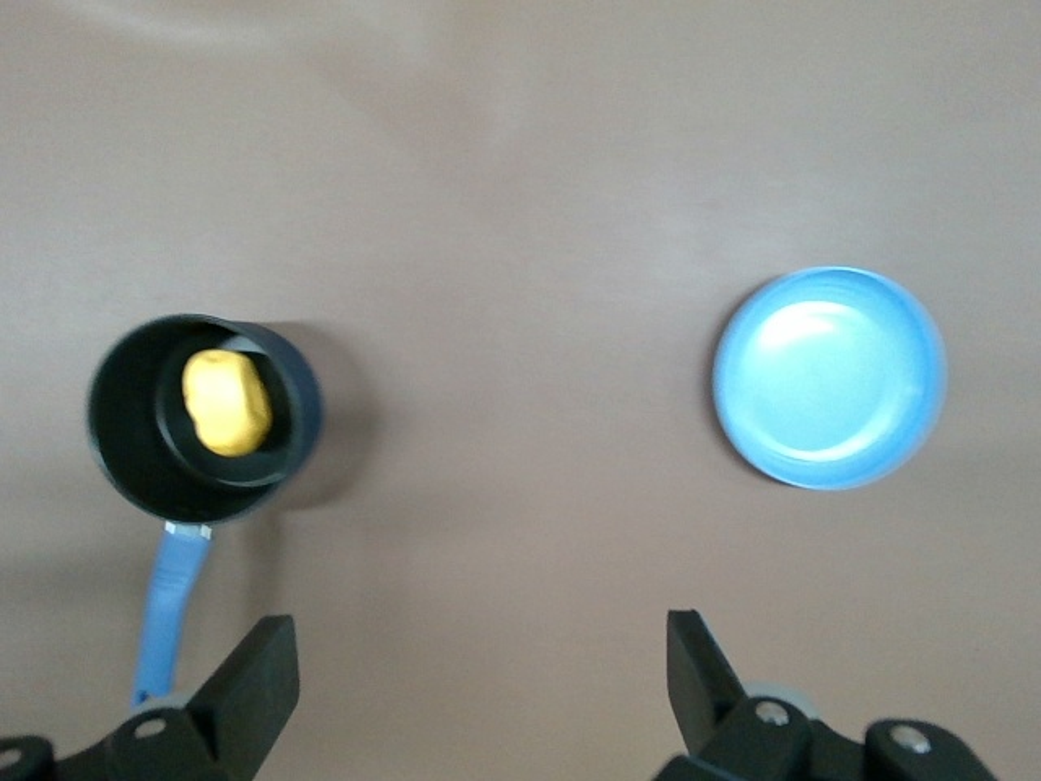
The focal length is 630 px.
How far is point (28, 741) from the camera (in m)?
0.10
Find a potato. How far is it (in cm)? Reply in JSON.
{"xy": [225, 404], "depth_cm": 53.1}
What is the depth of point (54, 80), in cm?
55.4
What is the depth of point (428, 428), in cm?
58.2
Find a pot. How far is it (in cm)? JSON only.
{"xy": [130, 448], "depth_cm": 54.6}
